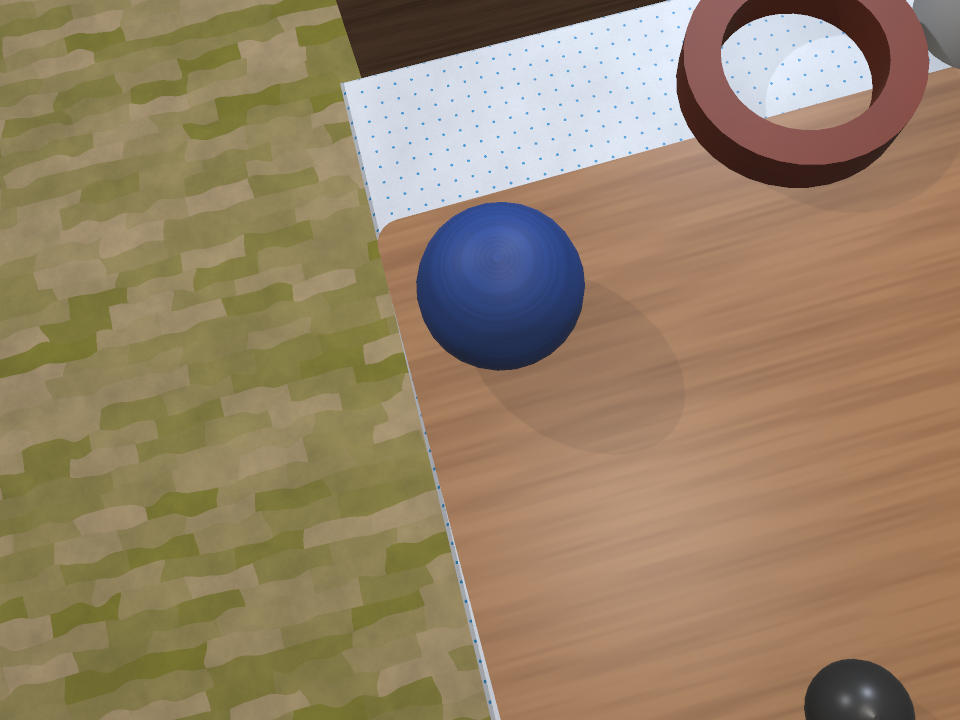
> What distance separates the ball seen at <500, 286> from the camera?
0.36 m
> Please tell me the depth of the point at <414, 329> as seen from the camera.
0.43 m
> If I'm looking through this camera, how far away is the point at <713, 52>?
0.43 m
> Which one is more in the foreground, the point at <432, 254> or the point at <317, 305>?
The point at <432, 254>
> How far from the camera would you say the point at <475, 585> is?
0.40 m
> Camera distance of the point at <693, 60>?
0.43 m
